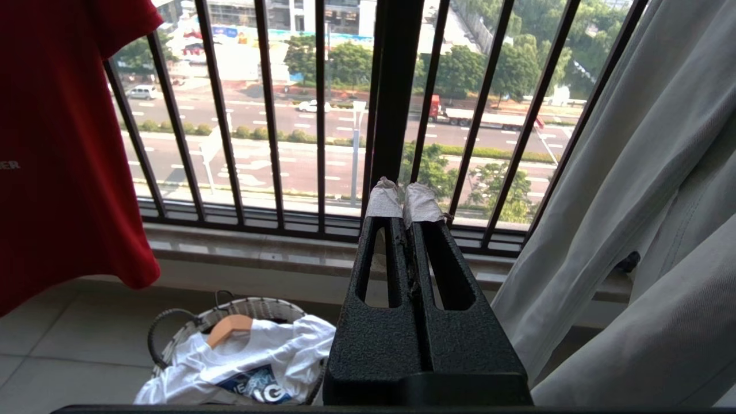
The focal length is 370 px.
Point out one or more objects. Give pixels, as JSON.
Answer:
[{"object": "white garment", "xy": [259, 357]}, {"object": "window railing", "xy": [397, 103]}]

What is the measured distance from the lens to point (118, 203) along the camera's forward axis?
53.2 cm

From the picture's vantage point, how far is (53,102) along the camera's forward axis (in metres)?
0.435

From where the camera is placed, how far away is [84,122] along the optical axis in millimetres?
461

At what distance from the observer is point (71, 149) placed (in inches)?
18.19
